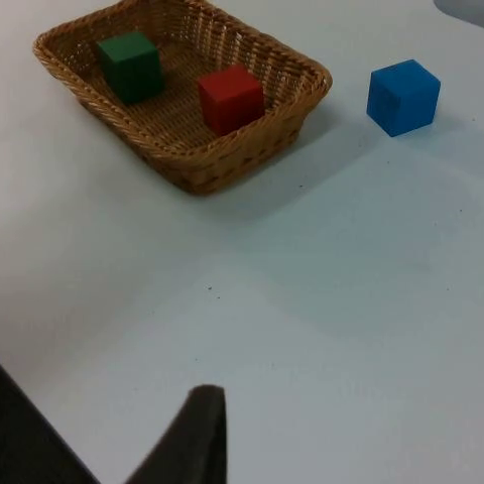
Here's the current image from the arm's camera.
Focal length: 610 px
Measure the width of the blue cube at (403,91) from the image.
3.0 inches.

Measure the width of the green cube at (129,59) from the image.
2.5 inches.

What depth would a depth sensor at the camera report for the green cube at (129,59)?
24.9 inches.

